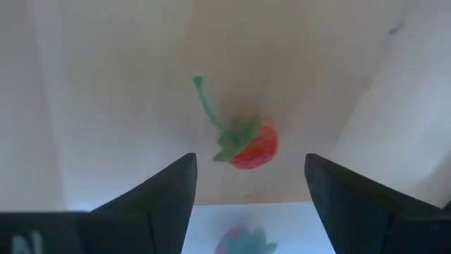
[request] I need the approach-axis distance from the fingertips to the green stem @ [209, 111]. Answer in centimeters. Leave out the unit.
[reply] 1.0
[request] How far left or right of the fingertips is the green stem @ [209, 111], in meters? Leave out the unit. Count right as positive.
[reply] -0.018
